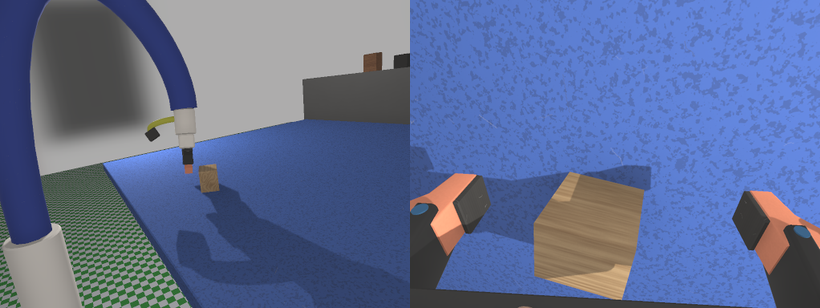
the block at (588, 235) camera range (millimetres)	114
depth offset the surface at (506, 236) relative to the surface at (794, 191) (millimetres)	68
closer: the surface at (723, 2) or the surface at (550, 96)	surface at (723, 2)
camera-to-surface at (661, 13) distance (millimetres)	108
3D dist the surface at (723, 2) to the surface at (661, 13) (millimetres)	26
